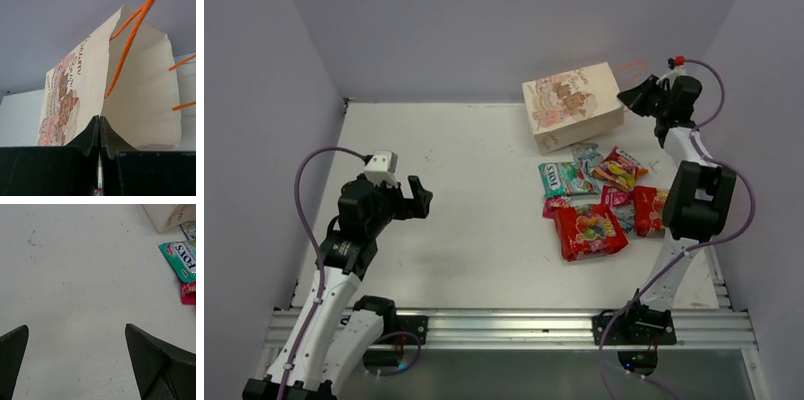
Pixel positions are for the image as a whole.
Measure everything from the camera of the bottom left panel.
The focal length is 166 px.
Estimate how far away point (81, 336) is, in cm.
34.3
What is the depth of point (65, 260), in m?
0.39
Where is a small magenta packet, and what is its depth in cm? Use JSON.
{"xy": [194, 290], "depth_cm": 42.7}
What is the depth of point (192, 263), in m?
0.42
